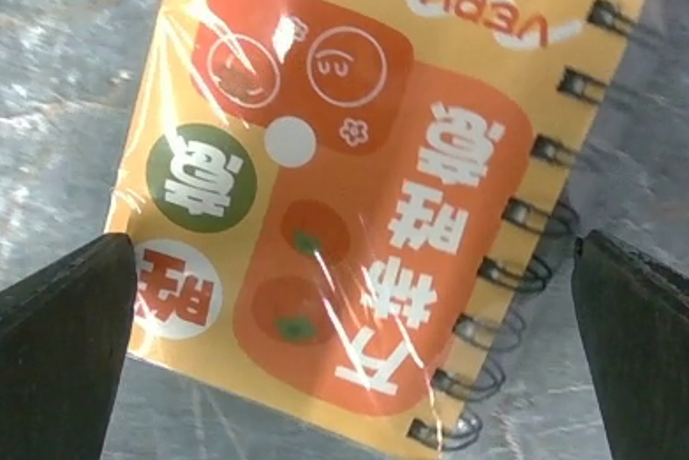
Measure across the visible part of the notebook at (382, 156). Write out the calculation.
Physical span ≈ 8.9 cm
Edges: (146, 64), (571, 230)
Span in the image = √((571 - 146)² + (230 - 64)²) = 456 px
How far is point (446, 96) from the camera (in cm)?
13.2
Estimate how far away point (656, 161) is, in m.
0.150
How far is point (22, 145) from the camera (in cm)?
15.6
